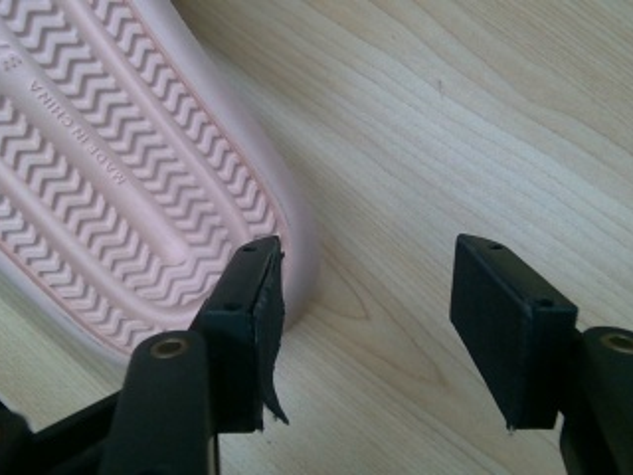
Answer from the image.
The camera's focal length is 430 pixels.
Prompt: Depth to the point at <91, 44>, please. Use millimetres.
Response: 129 mm

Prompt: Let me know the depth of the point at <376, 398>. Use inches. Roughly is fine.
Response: 7 in

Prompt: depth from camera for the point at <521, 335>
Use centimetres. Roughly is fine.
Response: 7 cm

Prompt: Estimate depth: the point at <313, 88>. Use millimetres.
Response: 196 mm

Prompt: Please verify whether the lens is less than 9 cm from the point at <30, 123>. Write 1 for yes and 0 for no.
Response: 0

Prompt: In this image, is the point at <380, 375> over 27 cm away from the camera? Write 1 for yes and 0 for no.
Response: 0

